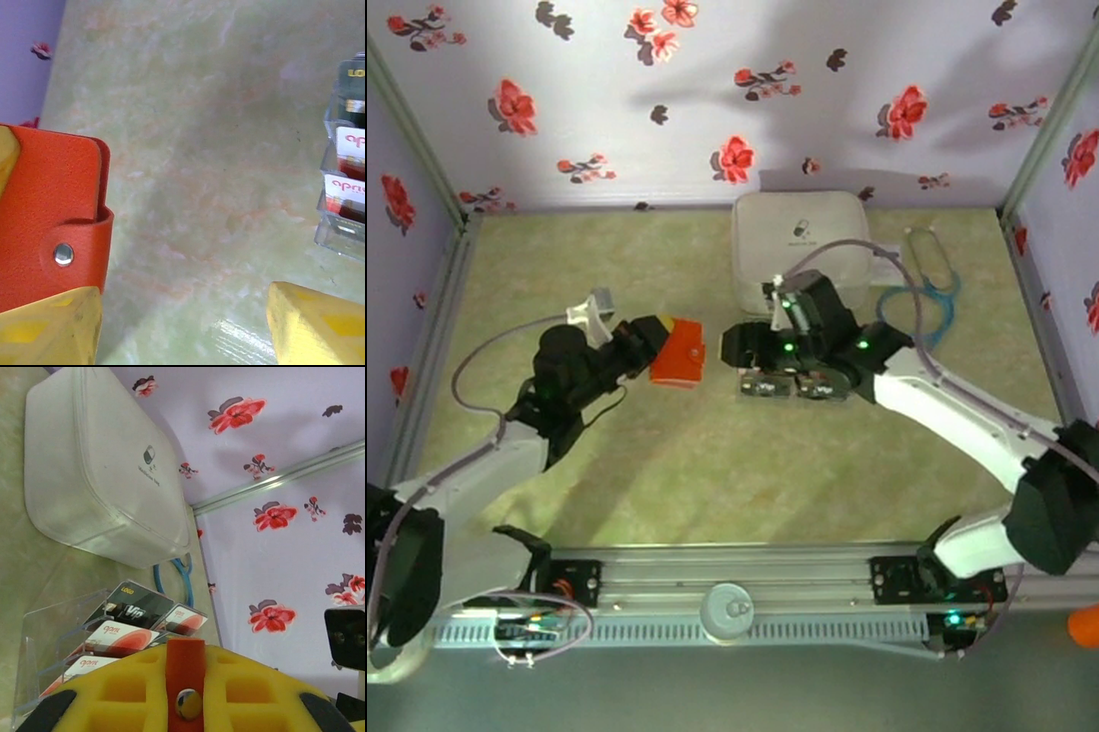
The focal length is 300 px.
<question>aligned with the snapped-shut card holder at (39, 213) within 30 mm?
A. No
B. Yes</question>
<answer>A. No</answer>
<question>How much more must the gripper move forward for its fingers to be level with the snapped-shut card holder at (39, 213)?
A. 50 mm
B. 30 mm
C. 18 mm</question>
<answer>A. 50 mm</answer>
